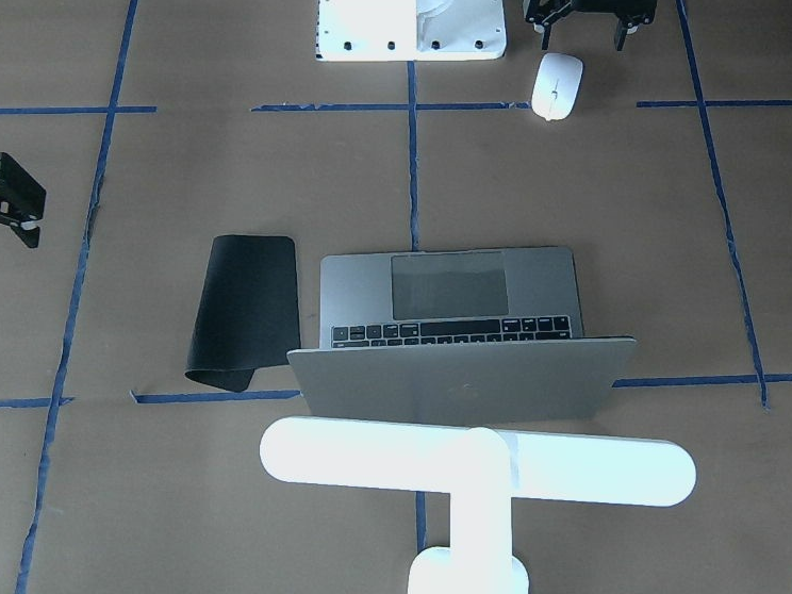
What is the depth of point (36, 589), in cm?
73.3
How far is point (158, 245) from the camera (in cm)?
89.3
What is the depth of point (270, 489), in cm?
77.7
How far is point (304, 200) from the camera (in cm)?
93.1
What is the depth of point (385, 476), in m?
0.46
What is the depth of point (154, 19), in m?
1.03
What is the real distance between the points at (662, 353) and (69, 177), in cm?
76.6
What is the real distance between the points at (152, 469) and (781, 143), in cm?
89.1
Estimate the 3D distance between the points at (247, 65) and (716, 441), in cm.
78.1
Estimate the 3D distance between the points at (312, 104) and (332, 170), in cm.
10.7
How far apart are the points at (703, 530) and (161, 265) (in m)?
0.69
